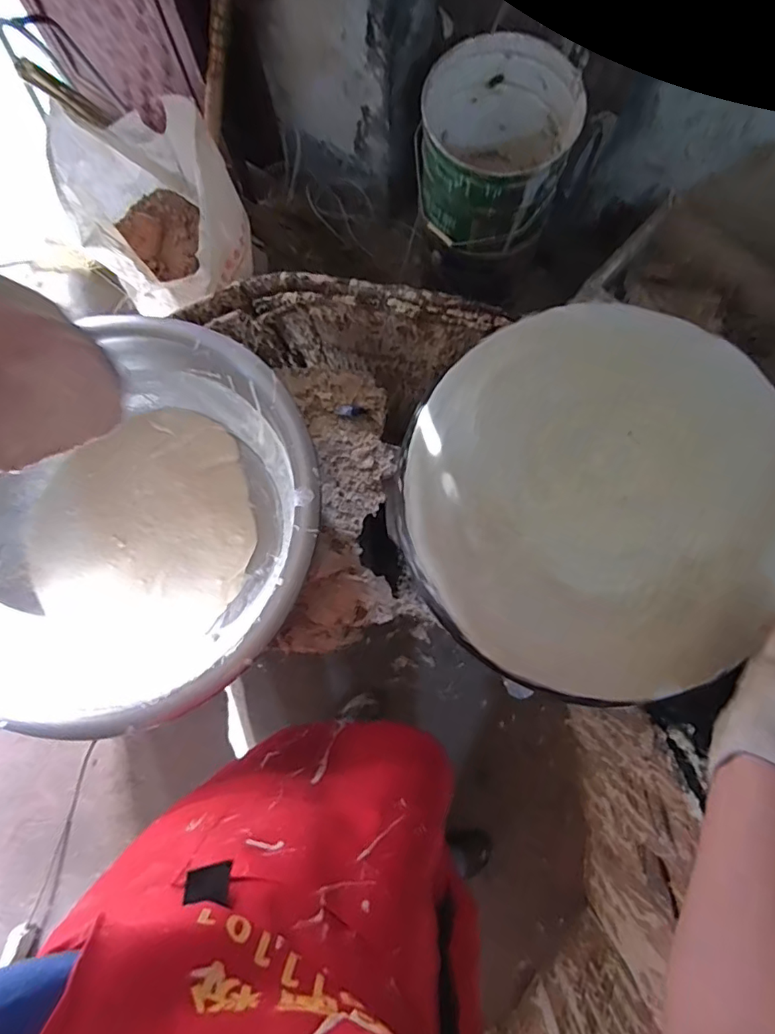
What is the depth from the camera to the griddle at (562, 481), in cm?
51.3
